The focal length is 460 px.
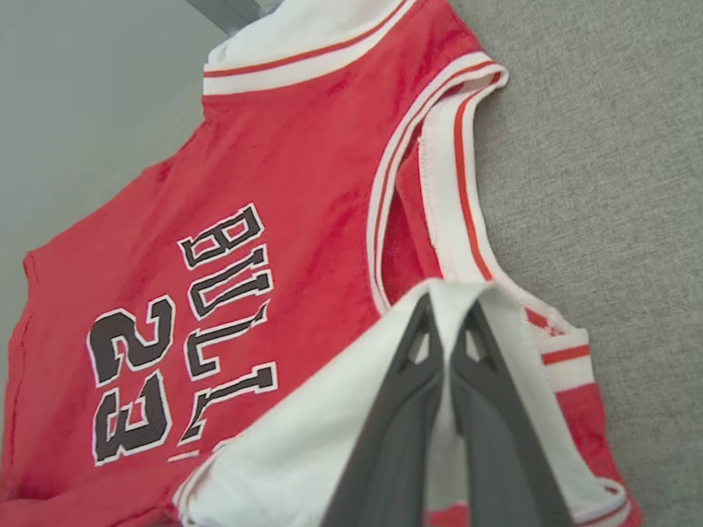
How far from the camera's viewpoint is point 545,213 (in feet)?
0.53

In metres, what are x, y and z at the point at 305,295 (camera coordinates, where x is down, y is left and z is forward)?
(0.015, 0.020, 0.213)

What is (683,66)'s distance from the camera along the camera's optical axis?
0.15 metres

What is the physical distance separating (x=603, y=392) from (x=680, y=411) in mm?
22

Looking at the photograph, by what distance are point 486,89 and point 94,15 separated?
0.71 metres

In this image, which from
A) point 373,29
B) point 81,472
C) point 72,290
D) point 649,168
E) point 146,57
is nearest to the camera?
point 649,168

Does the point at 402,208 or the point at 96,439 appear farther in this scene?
the point at 96,439

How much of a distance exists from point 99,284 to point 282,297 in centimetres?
17.3

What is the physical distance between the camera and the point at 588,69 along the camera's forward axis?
0.17 meters

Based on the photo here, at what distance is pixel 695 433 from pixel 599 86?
12.8 cm

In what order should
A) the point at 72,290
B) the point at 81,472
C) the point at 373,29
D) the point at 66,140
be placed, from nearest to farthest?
the point at 373,29 → the point at 81,472 → the point at 72,290 → the point at 66,140

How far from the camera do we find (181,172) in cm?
31.1

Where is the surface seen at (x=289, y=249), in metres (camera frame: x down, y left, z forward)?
(-0.007, 0.029, 0.228)

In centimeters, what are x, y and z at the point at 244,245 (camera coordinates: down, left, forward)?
(-0.9, 5.6, 25.6)

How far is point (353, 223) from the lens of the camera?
0.21 metres

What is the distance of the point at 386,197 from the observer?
0.19 m

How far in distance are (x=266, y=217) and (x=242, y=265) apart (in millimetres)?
28

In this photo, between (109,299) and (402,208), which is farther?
(109,299)

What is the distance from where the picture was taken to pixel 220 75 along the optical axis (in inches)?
11.35

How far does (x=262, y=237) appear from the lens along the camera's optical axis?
0.25 metres

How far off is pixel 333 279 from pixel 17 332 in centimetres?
32.1

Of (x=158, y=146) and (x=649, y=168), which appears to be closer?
(x=649, y=168)

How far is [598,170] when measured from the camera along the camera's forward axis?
0.503ft
